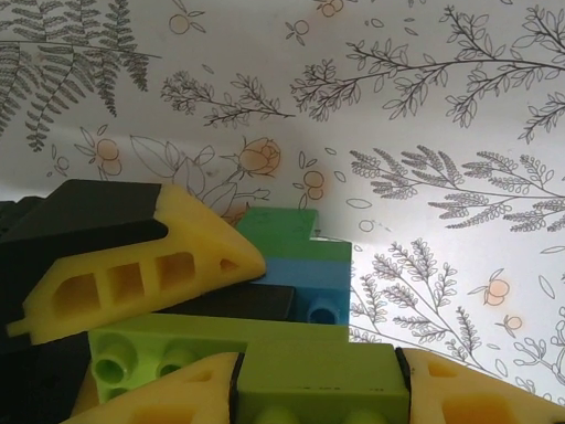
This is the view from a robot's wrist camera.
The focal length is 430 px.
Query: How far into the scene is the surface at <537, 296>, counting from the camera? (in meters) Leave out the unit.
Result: 0.193
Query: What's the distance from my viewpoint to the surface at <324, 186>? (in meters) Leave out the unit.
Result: 0.195
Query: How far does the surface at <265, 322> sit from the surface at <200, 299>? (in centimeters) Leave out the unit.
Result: 2.2
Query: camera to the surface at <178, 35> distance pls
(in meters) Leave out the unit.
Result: 0.186
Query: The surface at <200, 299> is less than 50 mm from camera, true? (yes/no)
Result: No
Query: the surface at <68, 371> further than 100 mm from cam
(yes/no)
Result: Yes
